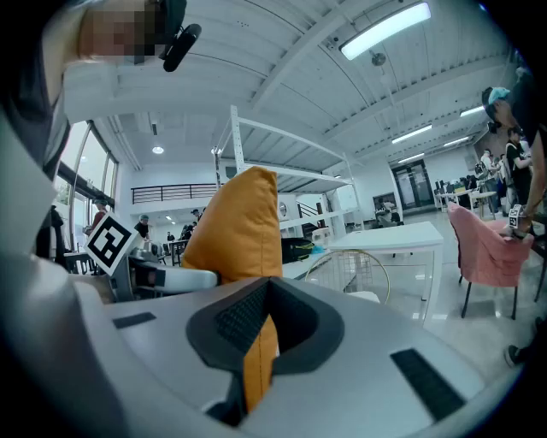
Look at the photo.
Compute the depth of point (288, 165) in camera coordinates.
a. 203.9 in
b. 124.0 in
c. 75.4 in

c

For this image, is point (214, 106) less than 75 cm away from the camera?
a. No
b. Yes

a

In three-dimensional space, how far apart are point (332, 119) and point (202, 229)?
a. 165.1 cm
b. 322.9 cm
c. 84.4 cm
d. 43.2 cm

b

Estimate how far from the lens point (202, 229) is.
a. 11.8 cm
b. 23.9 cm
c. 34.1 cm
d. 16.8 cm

d

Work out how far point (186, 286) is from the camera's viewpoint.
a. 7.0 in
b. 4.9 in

b

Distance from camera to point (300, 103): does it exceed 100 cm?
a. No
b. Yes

b

